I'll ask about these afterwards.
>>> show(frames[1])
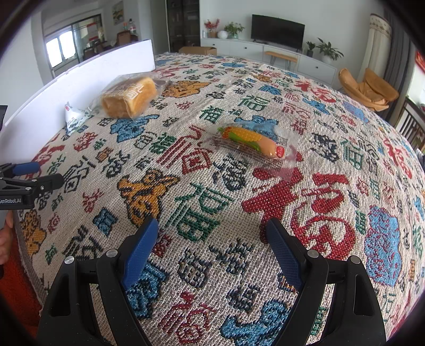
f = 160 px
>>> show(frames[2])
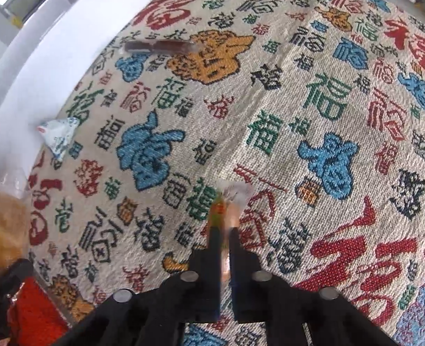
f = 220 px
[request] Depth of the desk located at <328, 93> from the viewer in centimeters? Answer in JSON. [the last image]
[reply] {"result_cm": 18}
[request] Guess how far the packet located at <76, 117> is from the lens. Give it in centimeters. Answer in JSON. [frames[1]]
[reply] {"result_cm": 21}
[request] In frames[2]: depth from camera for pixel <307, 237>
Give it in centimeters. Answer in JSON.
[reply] {"result_cm": 16}
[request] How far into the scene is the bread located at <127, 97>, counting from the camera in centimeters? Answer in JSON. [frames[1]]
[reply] {"result_cm": 19}
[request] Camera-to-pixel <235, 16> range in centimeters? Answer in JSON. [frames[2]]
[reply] {"result_cm": 23}
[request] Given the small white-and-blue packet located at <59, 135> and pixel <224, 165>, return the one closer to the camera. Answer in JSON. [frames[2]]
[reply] {"result": "pixel <224, 165>"}
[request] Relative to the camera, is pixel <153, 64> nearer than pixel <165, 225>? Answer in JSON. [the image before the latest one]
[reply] {"result": false}
